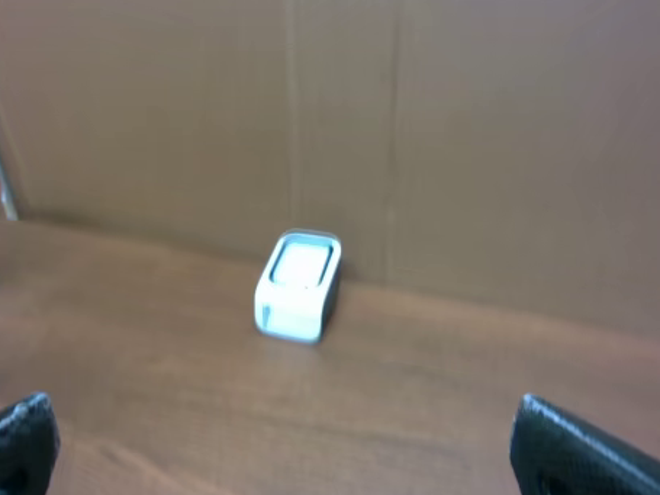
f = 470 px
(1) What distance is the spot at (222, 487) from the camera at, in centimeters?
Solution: 41.1 cm
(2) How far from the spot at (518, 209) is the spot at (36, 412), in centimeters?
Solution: 59.4 cm
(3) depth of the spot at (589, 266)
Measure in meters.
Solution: 0.600 m
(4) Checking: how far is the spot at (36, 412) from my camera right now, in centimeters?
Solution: 8.3 cm
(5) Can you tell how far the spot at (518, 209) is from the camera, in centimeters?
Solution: 60.0 cm
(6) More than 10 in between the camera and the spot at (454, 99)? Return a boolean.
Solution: true
